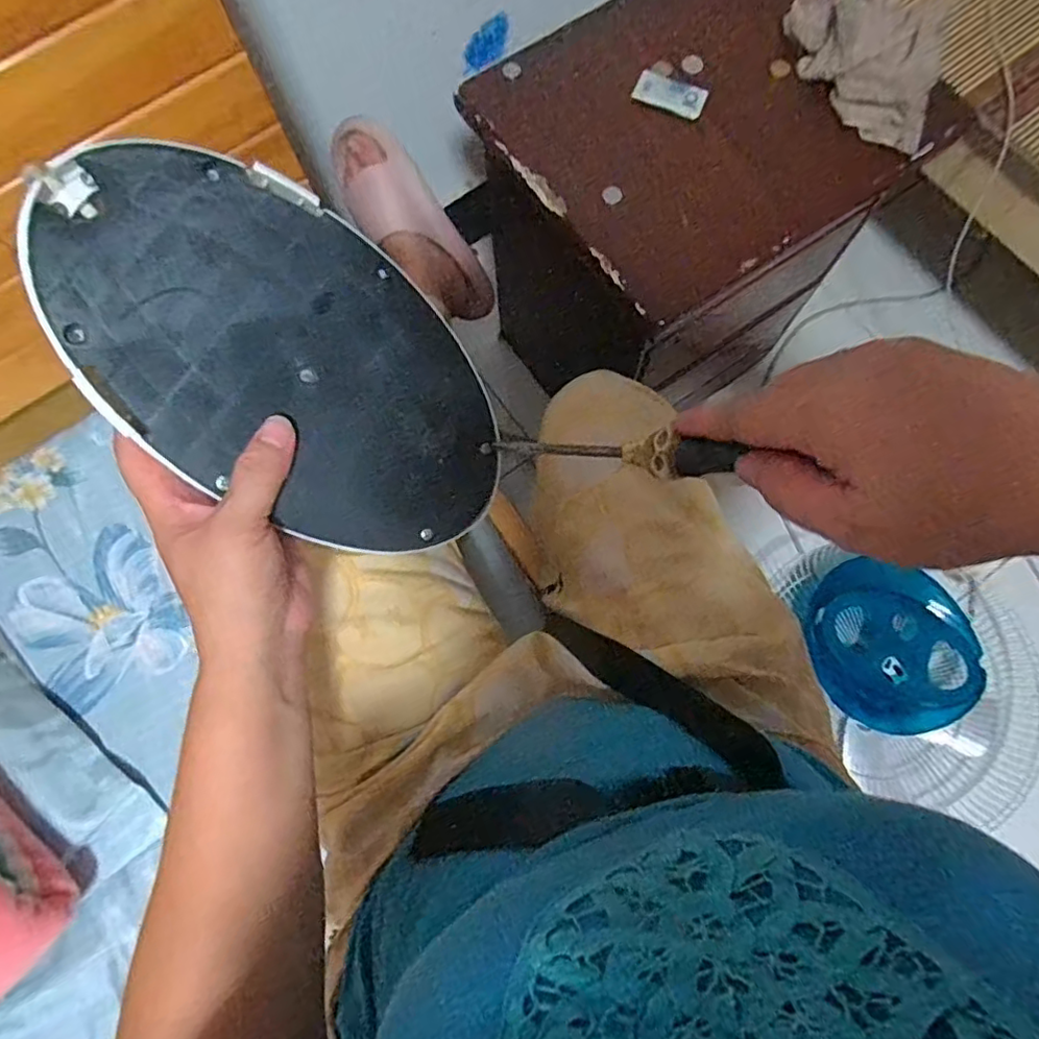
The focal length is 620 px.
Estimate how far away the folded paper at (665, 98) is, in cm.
59.9
